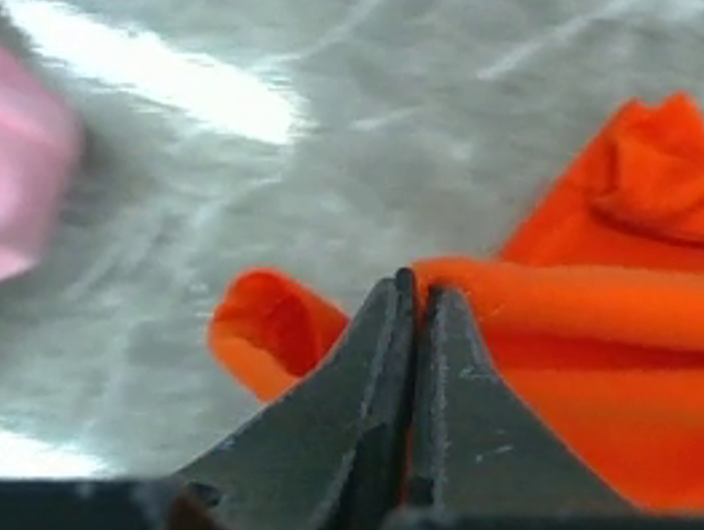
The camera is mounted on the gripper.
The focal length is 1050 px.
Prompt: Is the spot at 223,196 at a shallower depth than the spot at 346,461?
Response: nope

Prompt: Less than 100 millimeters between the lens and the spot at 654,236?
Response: nope

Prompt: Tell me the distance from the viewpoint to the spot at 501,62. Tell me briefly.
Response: 346 millimeters, roughly.

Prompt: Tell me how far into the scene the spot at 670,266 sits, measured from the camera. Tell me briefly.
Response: 340 millimeters from the camera.

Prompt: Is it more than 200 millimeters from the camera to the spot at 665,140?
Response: yep

